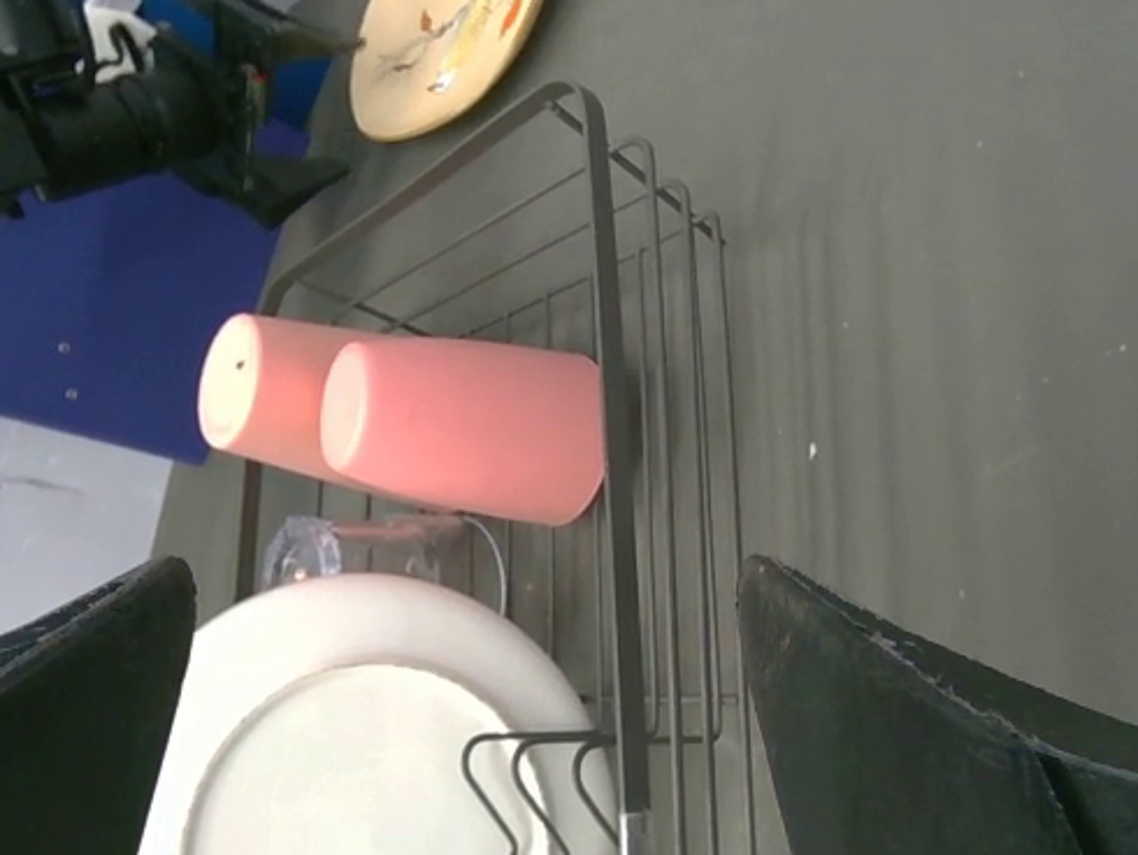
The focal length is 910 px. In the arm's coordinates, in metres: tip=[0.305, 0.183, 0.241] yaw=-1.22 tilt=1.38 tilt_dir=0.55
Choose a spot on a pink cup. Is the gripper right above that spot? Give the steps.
Pink cup: pixel (465, 435)
Spot straight below the gripper: (967, 716)
Offset right in the image: about -0.130 m
Offset up in the image: about 0.109 m
Image right, in the arm's axes = (cos(yaw), sin(yaw)) = (cos(-1.22), sin(-1.22)) = (0.344, -0.939)
Image up, in the arm's axes = (-sin(yaw), cos(yaw)) = (0.939, 0.344)
Move = offset right * image right + offset up * image up = -0.130 * (0.344, -0.939) + 0.109 * (0.939, 0.344) = (0.058, 0.160) m
New position = tip + move = (0.305, 0.183) + (0.058, 0.160) = (0.363, 0.343) m
Length of the move = sqrt(0.058^2 + 0.160^2) = 0.170 m
Lined up (within 0.02 m)? 0.170 >= 0.02, so no
